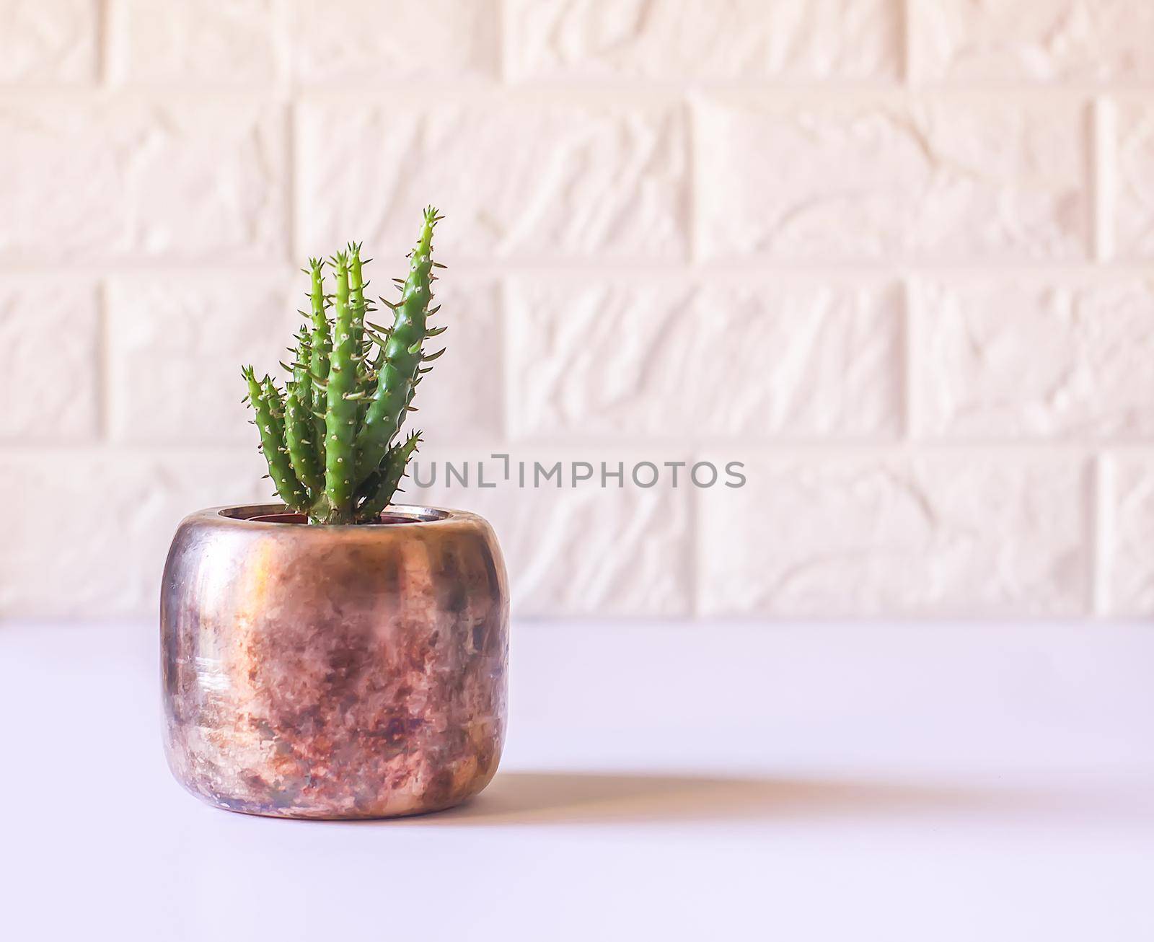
Q: Width across the metallic planter, please. (Unit: centimetres) Format: JSON
A: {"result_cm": 9.2}
Q: Tell me if the green cactus plant at (348, 392) would slide into a 2 cm opening without touching the sides. Format: JSON
A: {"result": false}
Q: Please give distance of the green cactus plant at (348, 392) from the pot rim at (394, 511). (Unit: centimetres) Format: JSON
A: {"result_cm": 5.9}
Q: Need to know how long the green cactus plant at (348, 392) is before moving on. (Unit: centimetres) Format: JSON
A: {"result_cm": 9.2}
Q: Please report the distance between the lens and the green cactus plant at (348, 392). (Unit: centimetres) Format: JSON
A: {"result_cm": 55.2}
